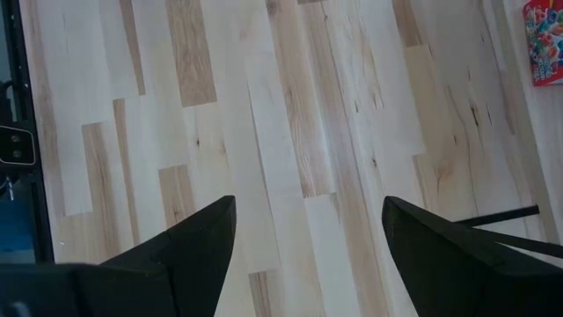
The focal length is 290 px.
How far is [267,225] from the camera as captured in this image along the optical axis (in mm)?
365

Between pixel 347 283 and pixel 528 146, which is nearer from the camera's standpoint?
pixel 528 146

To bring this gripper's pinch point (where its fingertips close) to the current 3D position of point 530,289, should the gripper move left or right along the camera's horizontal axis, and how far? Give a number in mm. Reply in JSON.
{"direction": "right", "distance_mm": 33}

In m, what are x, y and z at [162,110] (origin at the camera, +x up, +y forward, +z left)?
(0.067, 0.371, 0.159)

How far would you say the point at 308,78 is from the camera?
0.38 metres

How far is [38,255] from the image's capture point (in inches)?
13.61

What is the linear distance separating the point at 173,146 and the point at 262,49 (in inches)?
6.92

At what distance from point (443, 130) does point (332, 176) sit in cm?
16.9

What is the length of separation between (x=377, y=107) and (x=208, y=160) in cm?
23.7

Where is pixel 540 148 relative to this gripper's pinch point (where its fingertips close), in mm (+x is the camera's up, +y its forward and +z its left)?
(29, 127, -206)

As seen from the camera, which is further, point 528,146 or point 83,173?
point 83,173

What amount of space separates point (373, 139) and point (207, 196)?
23.2 centimetres

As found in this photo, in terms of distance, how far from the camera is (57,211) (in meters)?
0.35

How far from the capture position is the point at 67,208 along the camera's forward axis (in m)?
0.35

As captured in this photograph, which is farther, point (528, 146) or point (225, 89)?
point (225, 89)

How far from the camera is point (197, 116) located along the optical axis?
373 mm

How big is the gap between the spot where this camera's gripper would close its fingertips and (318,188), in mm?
266

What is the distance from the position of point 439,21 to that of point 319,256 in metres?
0.37

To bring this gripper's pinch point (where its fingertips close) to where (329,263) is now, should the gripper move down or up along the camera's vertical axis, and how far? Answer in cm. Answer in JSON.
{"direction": "down", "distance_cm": 11.3}

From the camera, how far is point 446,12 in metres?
0.40

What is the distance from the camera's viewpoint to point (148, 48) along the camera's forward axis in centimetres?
37.7

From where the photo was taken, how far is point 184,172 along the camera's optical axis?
366 millimetres

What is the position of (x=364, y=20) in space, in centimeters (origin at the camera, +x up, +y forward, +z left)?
(19.7, 39.5, -11.4)

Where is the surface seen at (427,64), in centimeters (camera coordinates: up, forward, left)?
(13.5, 39.4, -20.3)

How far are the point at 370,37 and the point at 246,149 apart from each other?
0.23 metres
